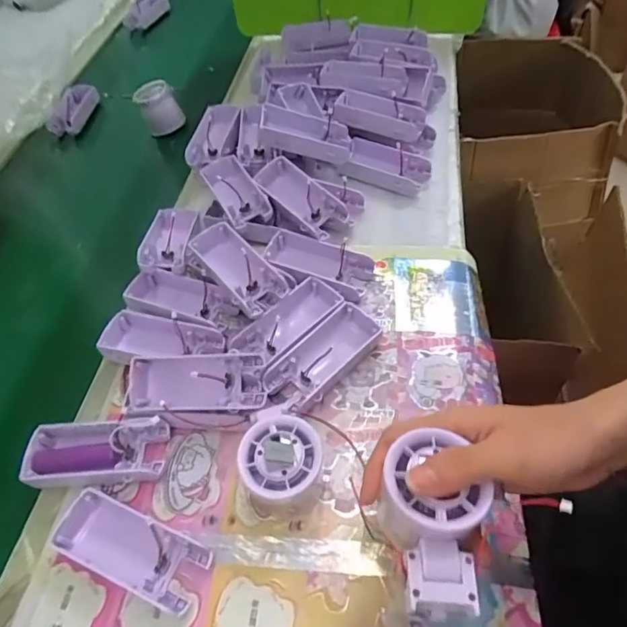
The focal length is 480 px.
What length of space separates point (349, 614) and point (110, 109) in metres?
0.82

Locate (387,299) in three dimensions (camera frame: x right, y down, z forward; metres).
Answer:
(0.072, -0.014, 0.466)

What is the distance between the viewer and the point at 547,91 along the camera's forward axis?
1035 mm

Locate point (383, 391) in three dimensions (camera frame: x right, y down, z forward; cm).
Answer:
(6.0, 6.7, 40.9)

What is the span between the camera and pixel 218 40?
41.65 inches

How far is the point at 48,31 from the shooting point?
1035mm

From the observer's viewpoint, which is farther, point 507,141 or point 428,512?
point 507,141

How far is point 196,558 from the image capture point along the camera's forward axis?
0.33 m

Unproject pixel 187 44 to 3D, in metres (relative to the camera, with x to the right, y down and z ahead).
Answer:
(-0.283, -0.605, 1.068)

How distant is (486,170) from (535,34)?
1.560 feet

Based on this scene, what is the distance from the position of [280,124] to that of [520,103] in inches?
29.59

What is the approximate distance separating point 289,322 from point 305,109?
0.30 meters

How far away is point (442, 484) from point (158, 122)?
2.149 feet

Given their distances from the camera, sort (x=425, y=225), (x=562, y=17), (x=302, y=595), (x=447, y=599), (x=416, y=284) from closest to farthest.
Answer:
(x=447, y=599)
(x=302, y=595)
(x=416, y=284)
(x=425, y=225)
(x=562, y=17)

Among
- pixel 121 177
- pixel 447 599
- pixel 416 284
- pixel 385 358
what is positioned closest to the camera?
pixel 447 599

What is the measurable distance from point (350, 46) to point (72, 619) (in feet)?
2.39

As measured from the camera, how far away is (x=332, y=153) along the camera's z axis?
540 mm

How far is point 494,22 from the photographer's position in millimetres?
998

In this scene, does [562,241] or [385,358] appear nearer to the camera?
[385,358]

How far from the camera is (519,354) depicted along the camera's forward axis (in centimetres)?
68.0

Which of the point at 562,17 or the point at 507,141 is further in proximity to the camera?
the point at 562,17

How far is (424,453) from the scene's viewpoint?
0.895 ft

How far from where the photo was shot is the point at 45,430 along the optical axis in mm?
392
